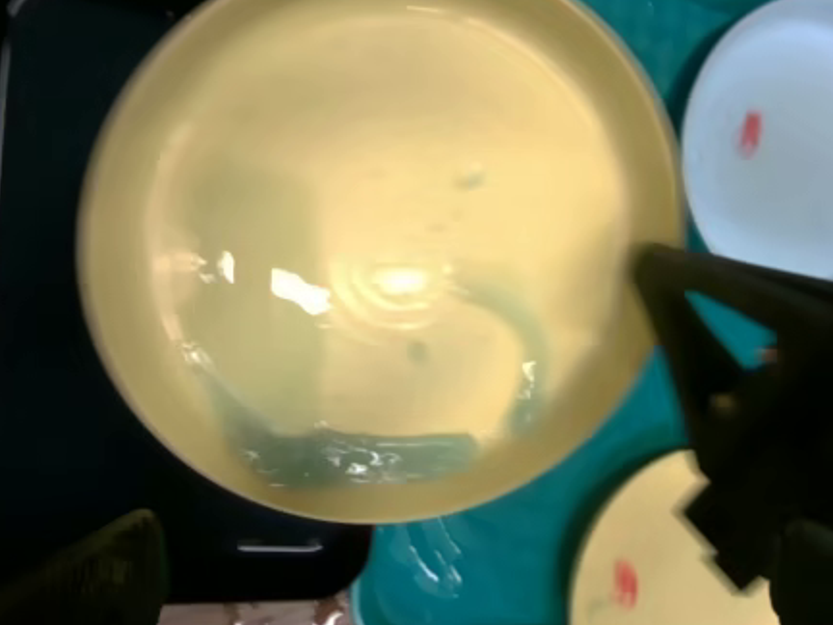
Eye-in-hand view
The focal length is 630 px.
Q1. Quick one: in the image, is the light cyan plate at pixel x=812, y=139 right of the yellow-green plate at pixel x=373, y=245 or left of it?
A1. Right

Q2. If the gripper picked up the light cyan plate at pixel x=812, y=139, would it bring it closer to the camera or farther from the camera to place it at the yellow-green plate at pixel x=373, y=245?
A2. Closer

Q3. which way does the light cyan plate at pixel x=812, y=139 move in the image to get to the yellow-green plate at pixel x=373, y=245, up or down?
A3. Down

